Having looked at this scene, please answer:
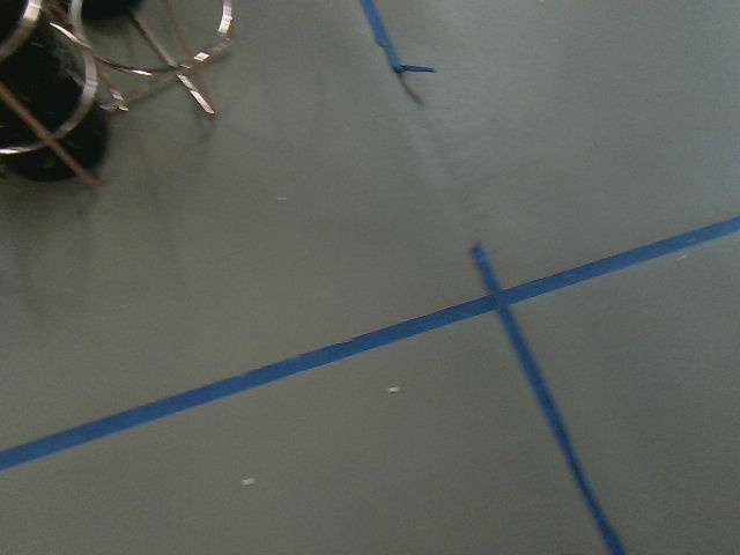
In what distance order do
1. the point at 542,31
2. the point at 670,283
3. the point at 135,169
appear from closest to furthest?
the point at 135,169 → the point at 670,283 → the point at 542,31

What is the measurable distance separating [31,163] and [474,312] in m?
0.284

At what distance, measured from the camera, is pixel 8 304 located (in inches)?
12.02

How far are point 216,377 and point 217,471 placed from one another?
51 millimetres

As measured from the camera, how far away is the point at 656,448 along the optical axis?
336mm

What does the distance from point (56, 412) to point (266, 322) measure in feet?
0.403

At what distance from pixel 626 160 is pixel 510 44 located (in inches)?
4.85

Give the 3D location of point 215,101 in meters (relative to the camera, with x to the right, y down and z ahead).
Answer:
(-0.105, -0.122, 0.366)

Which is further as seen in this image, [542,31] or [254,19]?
[542,31]

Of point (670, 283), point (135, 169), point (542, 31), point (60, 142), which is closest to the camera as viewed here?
point (60, 142)

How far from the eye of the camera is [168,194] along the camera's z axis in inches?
13.26

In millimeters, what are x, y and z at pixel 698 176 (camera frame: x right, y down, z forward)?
(237, -75, 388)

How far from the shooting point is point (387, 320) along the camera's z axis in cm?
33.4

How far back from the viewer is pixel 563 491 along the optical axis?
32.3cm

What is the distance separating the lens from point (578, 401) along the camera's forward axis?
33.8 cm

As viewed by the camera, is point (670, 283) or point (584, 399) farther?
point (670, 283)

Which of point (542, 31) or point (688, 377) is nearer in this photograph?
point (688, 377)

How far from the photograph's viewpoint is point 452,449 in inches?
12.61

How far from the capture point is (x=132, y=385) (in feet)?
0.993

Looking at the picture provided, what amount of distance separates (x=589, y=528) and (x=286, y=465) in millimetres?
183

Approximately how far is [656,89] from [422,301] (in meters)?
0.251

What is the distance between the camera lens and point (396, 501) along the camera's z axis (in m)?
0.308

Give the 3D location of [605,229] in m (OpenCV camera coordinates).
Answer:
(0.161, -0.035, 0.370)
